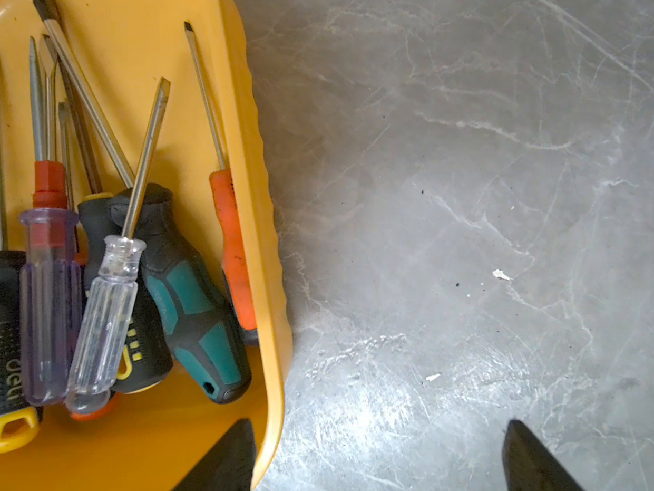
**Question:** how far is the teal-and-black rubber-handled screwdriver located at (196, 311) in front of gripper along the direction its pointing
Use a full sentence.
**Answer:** Along where the gripper points, the separation between its tips and the teal-and-black rubber-handled screwdriver located at (196, 311) is 7.6 centimetres.

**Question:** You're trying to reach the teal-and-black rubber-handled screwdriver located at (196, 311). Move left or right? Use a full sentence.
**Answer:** With respect to the fingers, the teal-and-black rubber-handled screwdriver located at (196, 311) is located on the left.

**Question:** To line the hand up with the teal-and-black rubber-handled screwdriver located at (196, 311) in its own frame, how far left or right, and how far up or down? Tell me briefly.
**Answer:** You'd move 8.5 centimetres left and 2.0 centimetres down.

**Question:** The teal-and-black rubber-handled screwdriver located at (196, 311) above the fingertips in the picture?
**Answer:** Yes.

